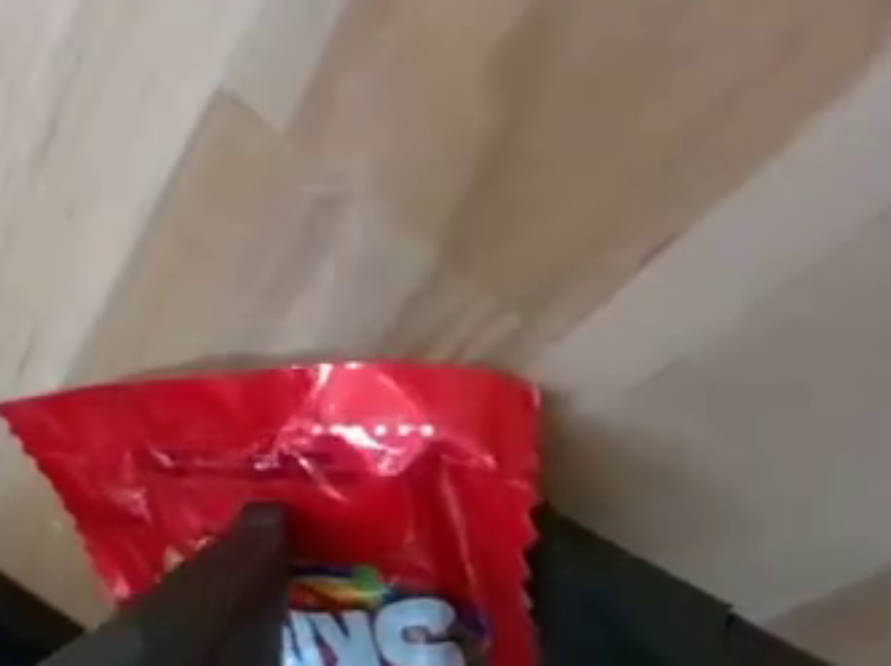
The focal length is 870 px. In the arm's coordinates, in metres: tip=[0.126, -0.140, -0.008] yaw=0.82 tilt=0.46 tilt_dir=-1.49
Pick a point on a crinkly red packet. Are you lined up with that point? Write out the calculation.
Crinkly red packet: pixel (327, 571)
Where the gripper would land: (400, 538)
Gap right in the image ≈ -0.008 m
Gap up in the image ≈ -0.002 m
Image right, in the arm's axes = (cos(yaw), sin(yaw)) = (cos(0.82), sin(0.82)) = (0.682, 0.731)
Image up, in the arm's axes = (-sin(yaw), cos(yaw)) = (-0.731, 0.682)
Move = gap right · image right + gap up · image up = -0.008 · (0.682, 0.731) + (-0.002) · (-0.731, 0.682) = (-0.004, -0.007) m
Goal = tip + move = (0.126, -0.140) + (-0.004, -0.007) = (0.122, -0.147) m
Length of the move = √((-0.004)² + (-0.007)²) = 0.008 m
Lined up (within 0.02 m)? 0.008 < 0.02, so yes
